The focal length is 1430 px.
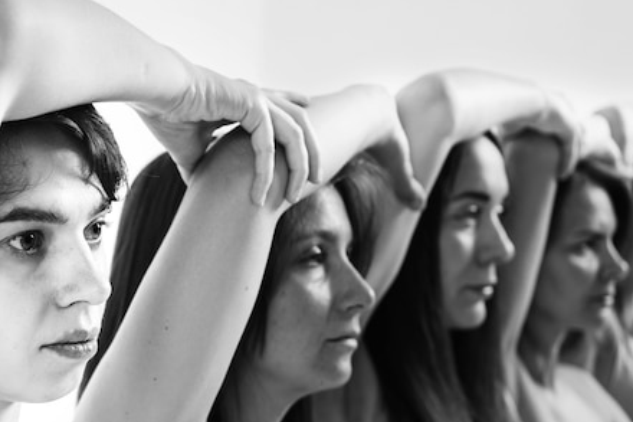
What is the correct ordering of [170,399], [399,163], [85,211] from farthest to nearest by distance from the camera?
[399,163] > [170,399] > [85,211]

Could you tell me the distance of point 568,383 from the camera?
1629 mm

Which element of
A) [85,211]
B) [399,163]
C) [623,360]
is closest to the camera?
[85,211]

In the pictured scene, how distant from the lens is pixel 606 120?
5.73 feet

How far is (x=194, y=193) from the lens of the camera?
0.89 metres

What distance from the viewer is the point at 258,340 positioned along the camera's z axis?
3.32ft

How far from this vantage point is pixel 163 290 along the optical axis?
0.87 meters

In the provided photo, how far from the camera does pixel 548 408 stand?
1519 mm

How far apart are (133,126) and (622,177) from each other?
2.12ft

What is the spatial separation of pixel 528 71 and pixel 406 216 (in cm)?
134

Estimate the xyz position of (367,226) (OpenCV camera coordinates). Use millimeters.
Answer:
(39, 12, 1101)

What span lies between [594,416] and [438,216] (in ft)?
1.54

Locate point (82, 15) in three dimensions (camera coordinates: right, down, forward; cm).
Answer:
(-11, -9, 68)

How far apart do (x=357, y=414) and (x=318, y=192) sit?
251mm

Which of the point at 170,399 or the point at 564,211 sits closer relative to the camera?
the point at 170,399

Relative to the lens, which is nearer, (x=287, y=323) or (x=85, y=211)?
(x=85, y=211)

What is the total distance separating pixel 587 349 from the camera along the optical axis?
5.63 ft

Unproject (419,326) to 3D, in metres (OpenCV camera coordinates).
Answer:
(0.09, 0.10, 1.25)

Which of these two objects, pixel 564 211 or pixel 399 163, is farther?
pixel 564 211

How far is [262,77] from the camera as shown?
2.04m

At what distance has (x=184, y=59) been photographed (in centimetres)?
79

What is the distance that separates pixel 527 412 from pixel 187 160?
0.68 meters

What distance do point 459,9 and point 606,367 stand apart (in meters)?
0.77
